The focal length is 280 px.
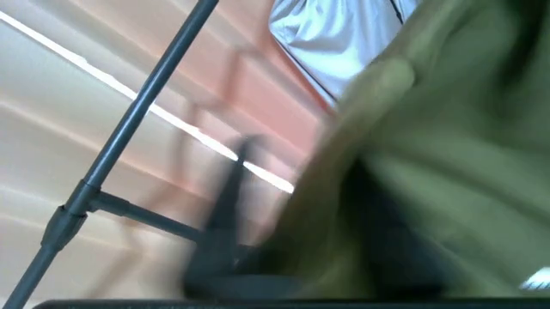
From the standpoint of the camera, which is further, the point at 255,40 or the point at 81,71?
the point at 255,40

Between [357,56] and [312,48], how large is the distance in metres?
0.10

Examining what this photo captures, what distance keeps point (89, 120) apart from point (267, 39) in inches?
14.12

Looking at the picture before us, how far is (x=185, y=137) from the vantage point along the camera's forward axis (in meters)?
0.53

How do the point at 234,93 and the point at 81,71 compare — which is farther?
the point at 234,93

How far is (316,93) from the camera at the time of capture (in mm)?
659

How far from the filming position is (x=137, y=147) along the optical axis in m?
0.48

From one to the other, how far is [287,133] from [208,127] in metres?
0.20

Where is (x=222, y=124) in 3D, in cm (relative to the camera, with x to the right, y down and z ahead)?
(-10.3, -6.3, 58.0)

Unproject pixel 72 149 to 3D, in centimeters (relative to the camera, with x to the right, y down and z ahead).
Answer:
(-31.6, -0.7, 44.1)

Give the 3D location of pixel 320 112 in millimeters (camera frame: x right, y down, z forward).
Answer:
(121, -108, 710)

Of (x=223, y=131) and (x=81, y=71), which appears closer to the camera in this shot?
(x=81, y=71)

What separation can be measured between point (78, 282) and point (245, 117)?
0.43 metres

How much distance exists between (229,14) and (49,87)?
1.058ft

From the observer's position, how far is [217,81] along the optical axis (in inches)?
21.45

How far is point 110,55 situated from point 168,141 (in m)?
0.17

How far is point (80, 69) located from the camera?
0.40 metres

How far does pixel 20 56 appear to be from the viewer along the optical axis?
1.167ft

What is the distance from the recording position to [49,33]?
15.80 inches

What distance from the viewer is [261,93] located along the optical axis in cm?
59.8

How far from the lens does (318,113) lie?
707 millimetres
